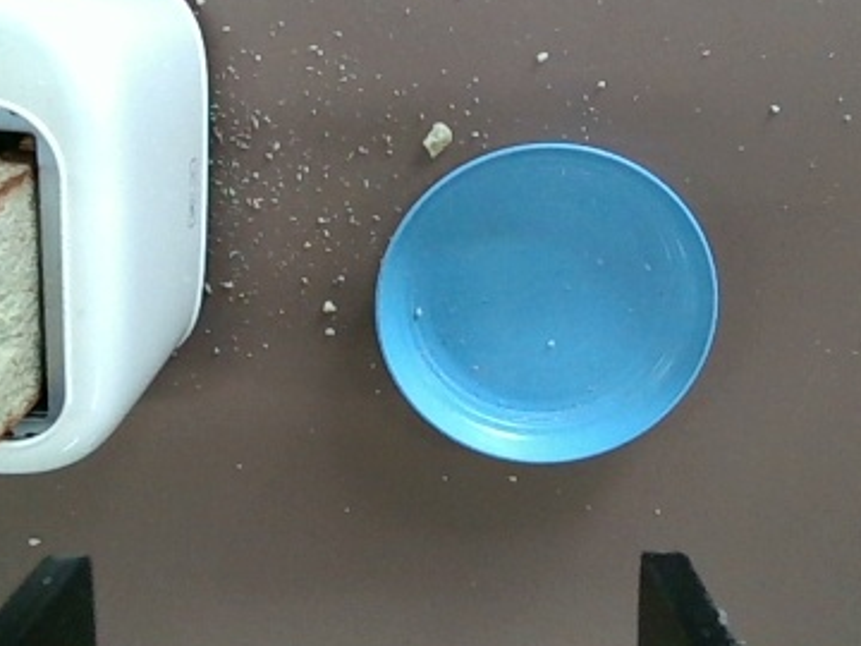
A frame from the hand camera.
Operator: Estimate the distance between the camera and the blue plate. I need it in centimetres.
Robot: 54.7
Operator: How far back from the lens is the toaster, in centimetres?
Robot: 36.1
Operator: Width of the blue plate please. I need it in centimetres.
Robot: 19.5
